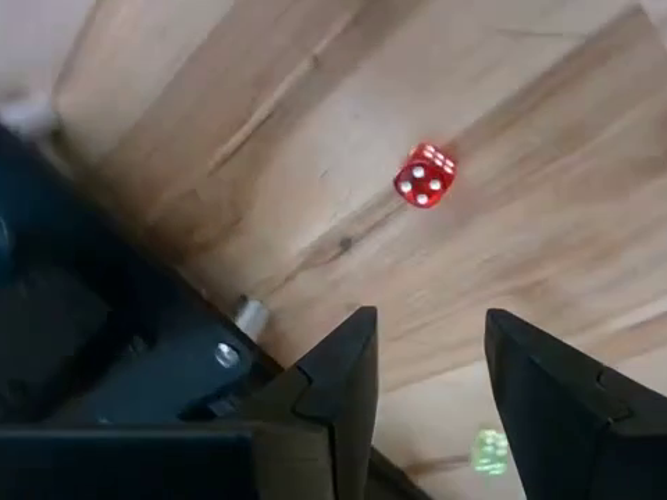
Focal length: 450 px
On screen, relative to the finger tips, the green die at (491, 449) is lower.
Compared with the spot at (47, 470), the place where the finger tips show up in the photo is higher.
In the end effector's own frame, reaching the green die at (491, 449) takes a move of 1.5 in to the right, 4.0 in down and 2.7 in forward.
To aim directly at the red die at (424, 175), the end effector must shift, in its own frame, up.
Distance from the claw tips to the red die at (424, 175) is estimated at 1.9 in.
